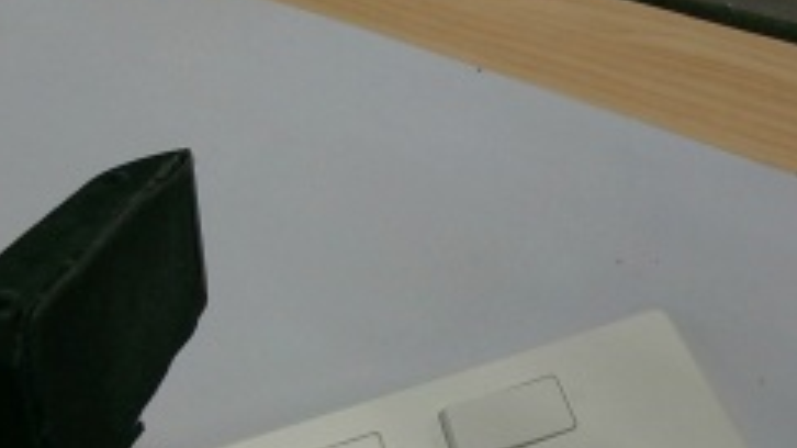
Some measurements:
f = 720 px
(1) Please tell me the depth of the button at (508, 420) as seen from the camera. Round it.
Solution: 16 cm
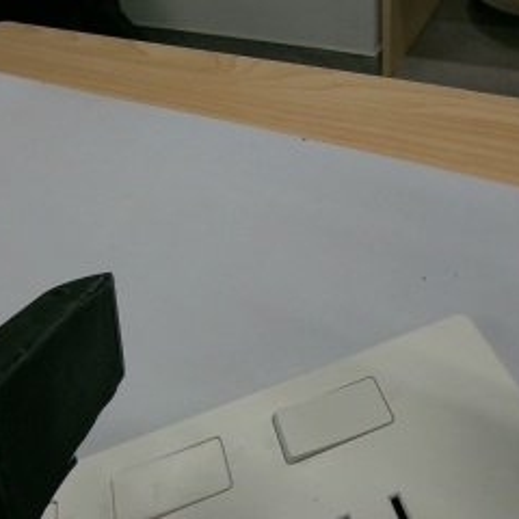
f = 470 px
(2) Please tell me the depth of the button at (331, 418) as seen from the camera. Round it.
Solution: 12 cm
